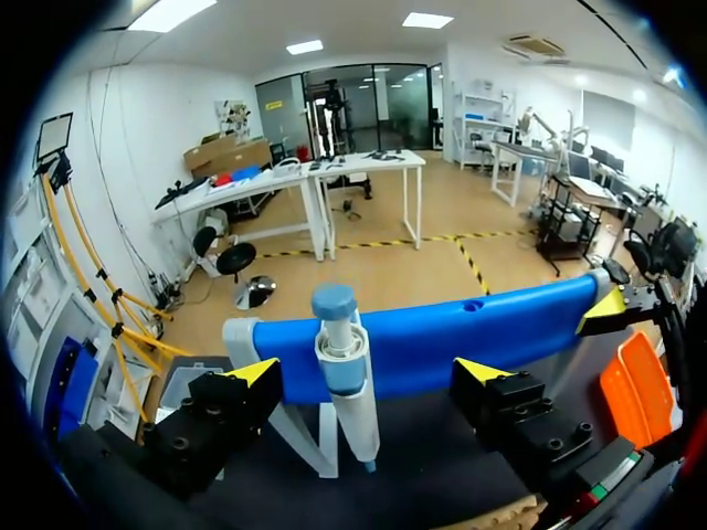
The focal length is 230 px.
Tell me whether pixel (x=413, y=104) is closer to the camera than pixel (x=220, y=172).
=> no
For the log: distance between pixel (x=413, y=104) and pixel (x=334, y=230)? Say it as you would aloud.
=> four hundred thirty-two centimetres
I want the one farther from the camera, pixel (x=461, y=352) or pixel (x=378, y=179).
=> pixel (x=378, y=179)
